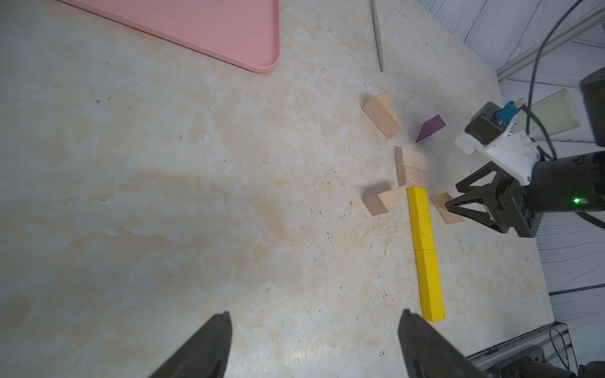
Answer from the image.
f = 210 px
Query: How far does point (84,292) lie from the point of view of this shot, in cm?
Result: 14.2 cm
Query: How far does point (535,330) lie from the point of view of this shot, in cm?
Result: 45.1 cm
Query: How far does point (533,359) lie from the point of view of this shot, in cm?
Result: 37.8 cm
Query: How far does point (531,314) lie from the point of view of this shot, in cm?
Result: 46.3 cm
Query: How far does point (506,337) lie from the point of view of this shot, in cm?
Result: 39.2 cm
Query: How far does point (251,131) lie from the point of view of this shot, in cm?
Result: 22.4 cm
